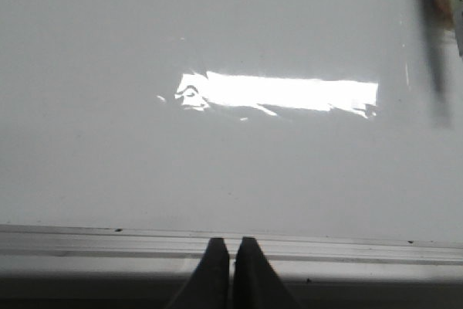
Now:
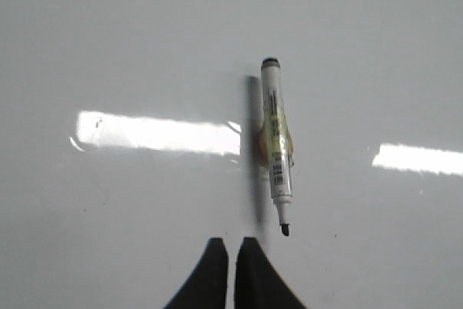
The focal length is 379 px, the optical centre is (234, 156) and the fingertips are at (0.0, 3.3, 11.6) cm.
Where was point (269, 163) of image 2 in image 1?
[454, 12]
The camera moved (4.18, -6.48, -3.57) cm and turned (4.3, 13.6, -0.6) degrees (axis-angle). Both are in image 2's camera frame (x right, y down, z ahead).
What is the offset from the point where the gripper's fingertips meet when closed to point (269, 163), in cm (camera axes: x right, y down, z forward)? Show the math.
In image 1: (454, 12)
Lens distortion: small
With the camera's turn undone = (454, 12) rotated by (-4.3, -13.6, 0.6) degrees = (344, 58)
Shift in y = 58 - 163 = -105 px
Pixels from centre = 58 - 156 = -98 px
Depth = (focal length * move down - pixels from centre * move ahead) / shift = (379 * (-6.48) - (-98) * (-3.57)) / (-105) = (-2455.92 - 349.86) / (-105) = -2805.78 / (-105) = 26.7 cm
Right of the camera = (x - centre x) * depth / focal length = (269 - 234) * 26.7 / 379 = 2.5 cm
Down from the camera = (y - centre y) * depth / focal length = (163 - 156) * 26.7 / 379 = 0.5 cm
Offset = (right, down, depth) - fingertips = (2.5, 0.5, 26.7) - (0.0, 3.3, 11.6) = (2.5, -2.8, 15.1) cm
Would closing now pinch that exact spot? no
